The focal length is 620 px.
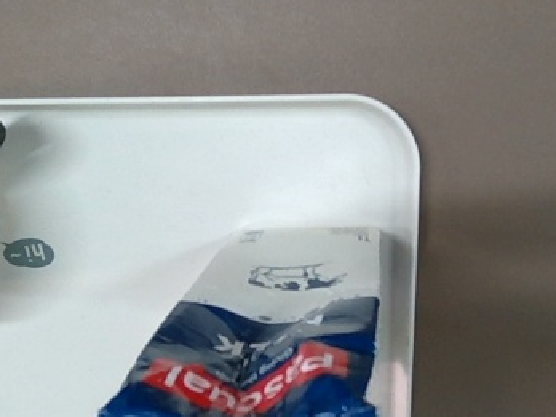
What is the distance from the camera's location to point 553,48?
28.1 centimetres

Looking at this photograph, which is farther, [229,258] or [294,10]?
[294,10]

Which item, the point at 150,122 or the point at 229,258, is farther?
the point at 150,122

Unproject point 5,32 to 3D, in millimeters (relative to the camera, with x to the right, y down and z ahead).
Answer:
(-133, -85, 318)

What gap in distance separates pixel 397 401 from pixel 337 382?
0.193 metres

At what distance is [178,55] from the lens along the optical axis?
1.008ft

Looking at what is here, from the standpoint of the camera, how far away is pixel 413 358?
30.9 cm

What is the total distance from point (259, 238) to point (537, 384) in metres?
0.161

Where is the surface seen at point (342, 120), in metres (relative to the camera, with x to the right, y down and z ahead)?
(0.031, -0.041, 0.298)

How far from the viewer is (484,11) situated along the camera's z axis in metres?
0.284

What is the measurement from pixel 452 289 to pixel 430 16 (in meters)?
0.130

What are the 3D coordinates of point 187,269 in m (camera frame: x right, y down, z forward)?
(-0.047, 0.032, 0.323)

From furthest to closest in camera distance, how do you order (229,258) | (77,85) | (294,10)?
(77,85), (294,10), (229,258)

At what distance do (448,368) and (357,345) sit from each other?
0.172 m

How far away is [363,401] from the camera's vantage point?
0.127 metres

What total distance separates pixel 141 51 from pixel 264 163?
8.0 centimetres

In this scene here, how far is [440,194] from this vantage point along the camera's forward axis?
0.298 m

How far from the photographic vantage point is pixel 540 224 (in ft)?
0.961

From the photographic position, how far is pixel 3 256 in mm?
337

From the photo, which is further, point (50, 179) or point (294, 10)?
point (50, 179)

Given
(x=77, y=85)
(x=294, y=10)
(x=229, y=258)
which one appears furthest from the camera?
(x=77, y=85)

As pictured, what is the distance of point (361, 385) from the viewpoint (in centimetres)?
13.7

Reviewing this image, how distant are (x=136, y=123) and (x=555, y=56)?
20.0 centimetres
